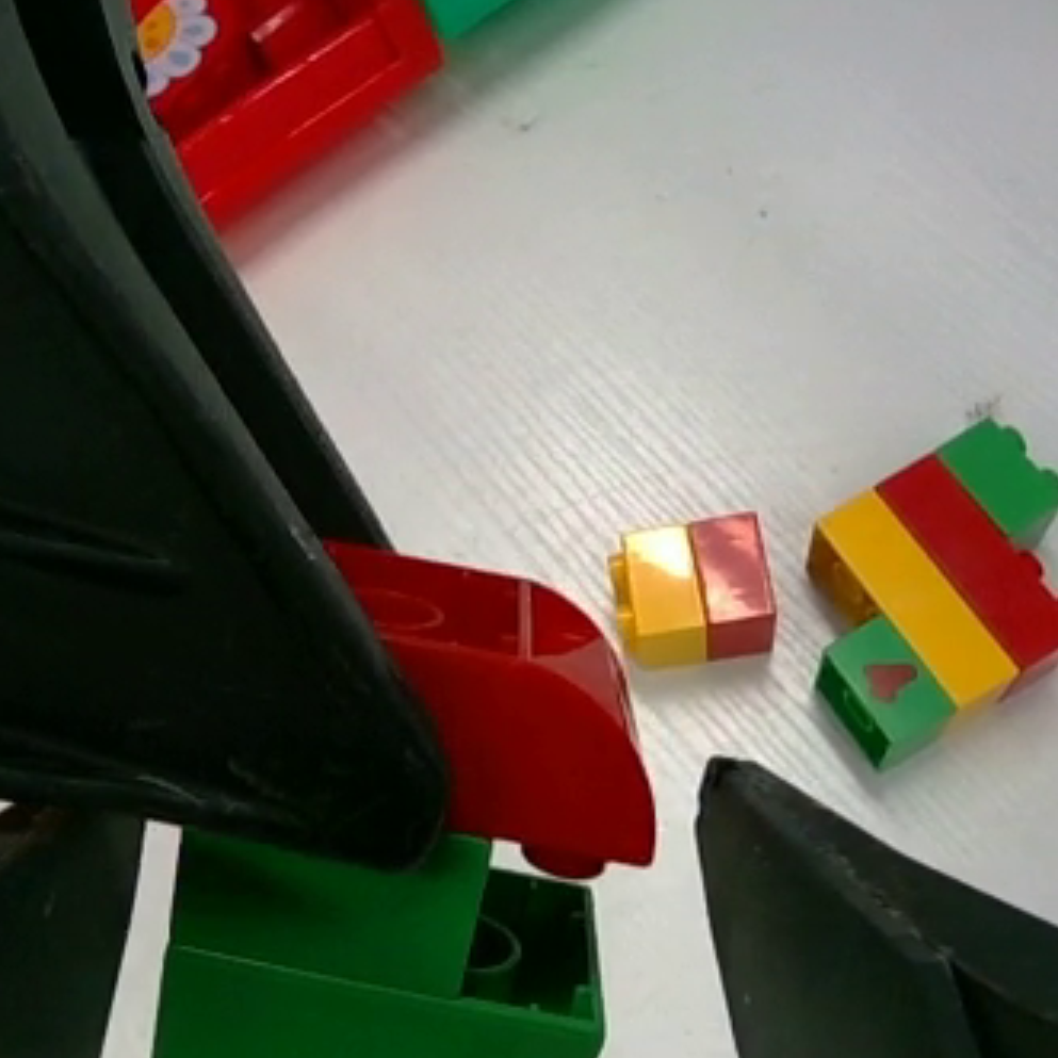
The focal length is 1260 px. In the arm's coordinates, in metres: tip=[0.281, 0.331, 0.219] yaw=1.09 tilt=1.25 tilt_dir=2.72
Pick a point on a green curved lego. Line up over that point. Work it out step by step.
Green curved lego: at (362, 1030)
Going straight down, the gripper lands at: (414, 784)
Offset right in the image ≈ -0.005 m
Offset up in the image ≈ -0.027 m
Image right, in the arm's axes = (cos(yaw), sin(yaw)) = (cos(1.09), sin(1.09)) = (0.462, 0.887)
Image up, in the arm's axes = (-sin(yaw), cos(yaw)) = (-0.887, 0.462)
Move = offset right × image right + offset up × image up = -0.005 × (0.462, 0.887) + (-0.027) × (-0.887, 0.462) = (0.022, -0.017) m
Goal = tip + move = (0.281, 0.331) + (0.022, -0.017) = (0.303, 0.314) m
Distance to move = √(0.022² + (-0.017)²) = 0.028 m
Lined up to begin with (within 0.02 m)? 0.028 ≥ 0.02, so no
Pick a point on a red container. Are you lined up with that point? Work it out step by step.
Red container: at (250, 7)
Going straight down, the gripper lands at: (414, 784)
Offset right in the image ≈ -0.101 m
Offset up in the image ≈ 0.351 m
Image right, in the arm's axes = (cos(yaw), sin(yaw)) = (cos(1.09), sin(1.09)) = (0.462, 0.887)
Image up, in the arm's axes = (-sin(yaw), cos(yaw)) = (-0.887, 0.462)
Move = offset right × image right + offset up × image up = -0.101 × (0.462, 0.887) + 0.351 × (-0.887, 0.462) = (-0.358, 0.073) m
Goal = tip + move = (0.281, 0.331) + (-0.358, 0.073) = (-0.077, 0.404) m
Distance to move = √((-0.358)² + 0.073²) = 0.365 m
Lined up (within 0.02 m)? 0.365 ≥ 0.02, so no
